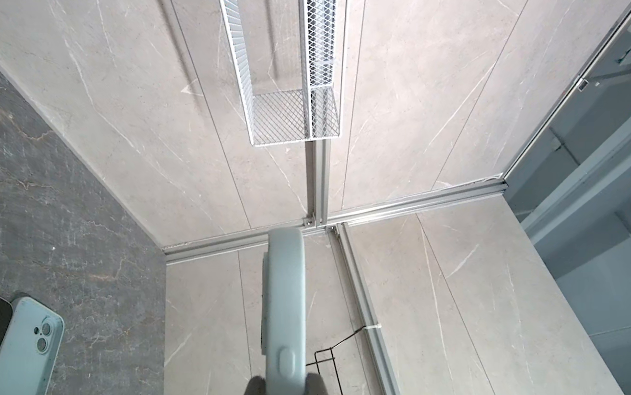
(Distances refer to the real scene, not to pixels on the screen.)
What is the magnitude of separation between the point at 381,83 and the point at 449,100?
6.34 inches

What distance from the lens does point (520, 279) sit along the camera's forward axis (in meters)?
0.829

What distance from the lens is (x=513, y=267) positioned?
33.28 inches

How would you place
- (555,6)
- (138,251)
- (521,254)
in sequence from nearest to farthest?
(555,6) → (138,251) → (521,254)

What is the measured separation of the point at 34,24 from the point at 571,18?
79.0 cm

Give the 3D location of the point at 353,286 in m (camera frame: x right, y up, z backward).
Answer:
(0.089, -0.207, -0.800)

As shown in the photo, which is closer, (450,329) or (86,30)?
(86,30)

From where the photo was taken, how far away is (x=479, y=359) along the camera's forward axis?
0.730m

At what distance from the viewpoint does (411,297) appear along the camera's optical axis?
80.3 centimetres

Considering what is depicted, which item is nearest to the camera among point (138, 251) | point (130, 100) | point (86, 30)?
point (86, 30)

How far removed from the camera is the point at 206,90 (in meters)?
0.505

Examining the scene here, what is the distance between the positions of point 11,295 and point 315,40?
1.534 ft

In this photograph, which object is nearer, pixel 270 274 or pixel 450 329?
pixel 270 274

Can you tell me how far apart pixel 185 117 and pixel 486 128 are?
640 mm

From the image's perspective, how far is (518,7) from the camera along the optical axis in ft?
1.756

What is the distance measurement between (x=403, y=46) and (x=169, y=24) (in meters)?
0.348

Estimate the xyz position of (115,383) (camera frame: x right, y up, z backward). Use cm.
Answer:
(-32.0, -27.7, -47.2)

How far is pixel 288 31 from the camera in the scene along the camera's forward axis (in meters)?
0.470

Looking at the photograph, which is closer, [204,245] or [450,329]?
[450,329]

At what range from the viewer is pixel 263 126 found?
47.4 centimetres

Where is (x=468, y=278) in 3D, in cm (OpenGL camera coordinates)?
(37.5, -18.9, -83.0)

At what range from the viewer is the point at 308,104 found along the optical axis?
0.420 metres
